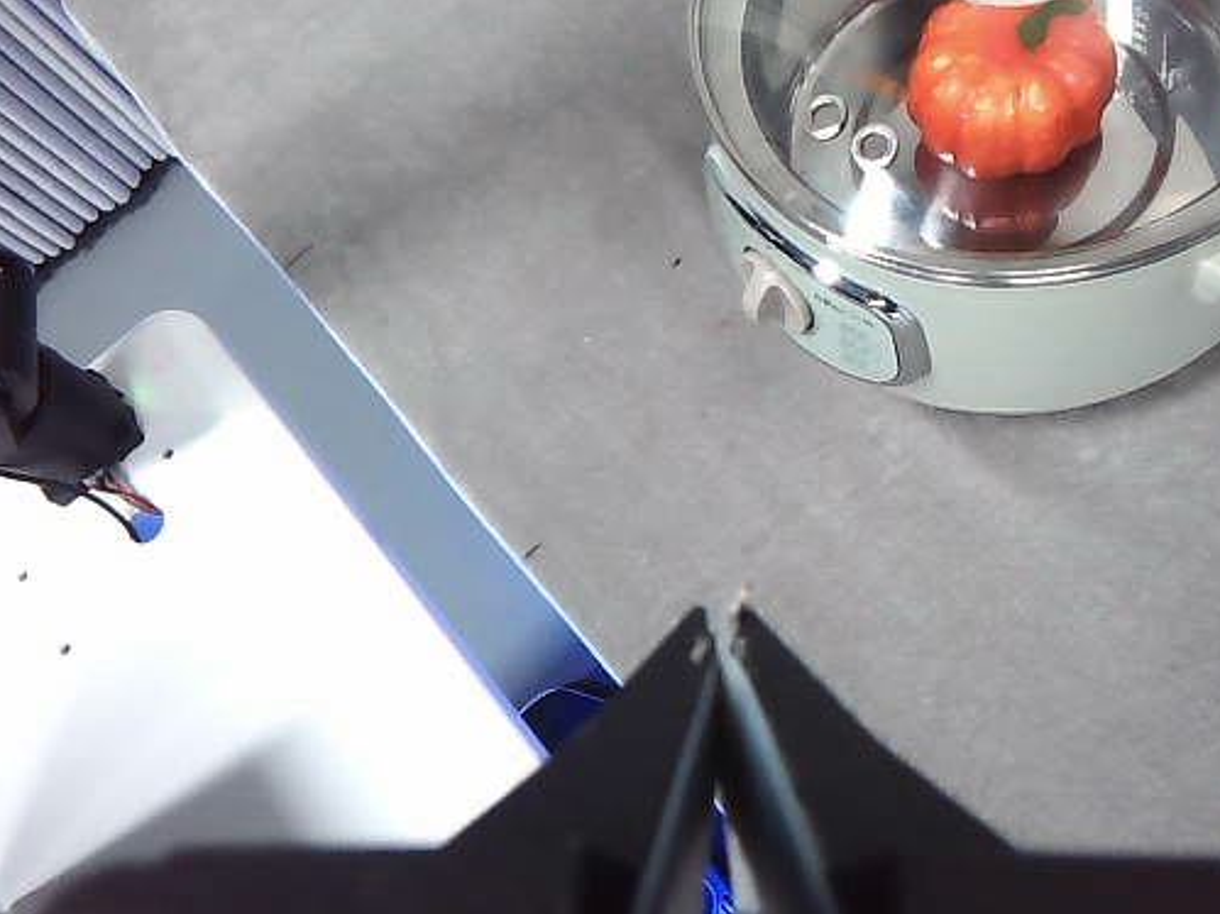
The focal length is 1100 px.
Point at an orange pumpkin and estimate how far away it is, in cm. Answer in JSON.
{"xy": [1008, 81], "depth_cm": 42.3}
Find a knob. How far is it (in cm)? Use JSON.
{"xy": [764, 279], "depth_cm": 42.3}
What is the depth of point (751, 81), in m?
0.442
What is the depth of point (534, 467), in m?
0.523
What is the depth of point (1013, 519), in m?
0.468
